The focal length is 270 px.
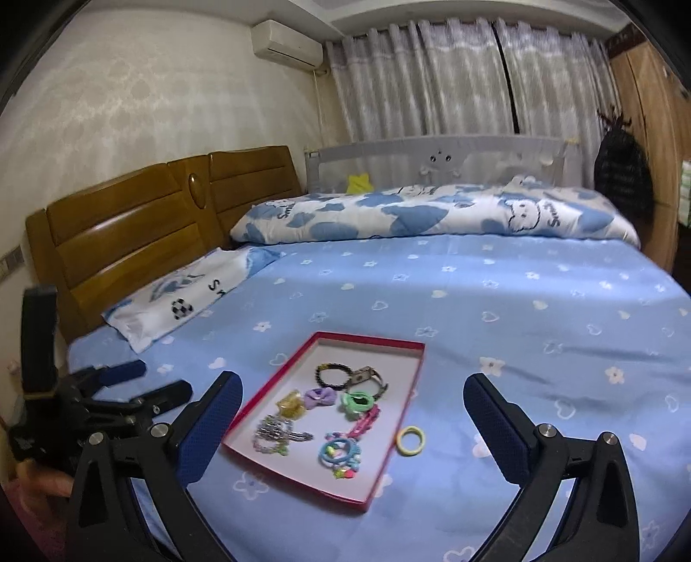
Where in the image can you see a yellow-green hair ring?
(411, 440)

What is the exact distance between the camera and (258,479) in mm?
248

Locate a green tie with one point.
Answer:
(357,400)

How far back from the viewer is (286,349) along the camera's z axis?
1.671 ft

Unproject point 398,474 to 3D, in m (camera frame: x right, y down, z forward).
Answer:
(0.054, 0.197, 0.245)

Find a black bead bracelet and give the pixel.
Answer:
(333, 375)

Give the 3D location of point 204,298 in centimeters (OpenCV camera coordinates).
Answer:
(-46.5, 0.5, 76.0)

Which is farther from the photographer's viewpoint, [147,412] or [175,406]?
[175,406]

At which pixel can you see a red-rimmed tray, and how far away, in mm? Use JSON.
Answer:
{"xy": [415, 372], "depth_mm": 398}

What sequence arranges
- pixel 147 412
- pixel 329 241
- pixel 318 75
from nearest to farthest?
pixel 147 412, pixel 329 241, pixel 318 75

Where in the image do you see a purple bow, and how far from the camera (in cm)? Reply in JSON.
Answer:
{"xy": [319, 397], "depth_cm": 36.2}

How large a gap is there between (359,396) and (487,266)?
56.0cm

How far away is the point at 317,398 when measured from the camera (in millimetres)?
361

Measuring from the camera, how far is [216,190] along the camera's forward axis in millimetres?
1177

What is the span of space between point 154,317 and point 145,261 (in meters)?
0.435

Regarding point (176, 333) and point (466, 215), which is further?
point (466, 215)

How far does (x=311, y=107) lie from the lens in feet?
6.356

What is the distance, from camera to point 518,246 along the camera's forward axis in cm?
79.3

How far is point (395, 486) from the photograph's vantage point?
23.2 cm

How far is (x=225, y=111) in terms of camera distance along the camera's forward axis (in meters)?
1.188

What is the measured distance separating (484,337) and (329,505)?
1.217 ft

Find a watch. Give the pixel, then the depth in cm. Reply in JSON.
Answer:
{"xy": [366, 375], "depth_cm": 39.9}

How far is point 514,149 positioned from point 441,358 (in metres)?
1.475
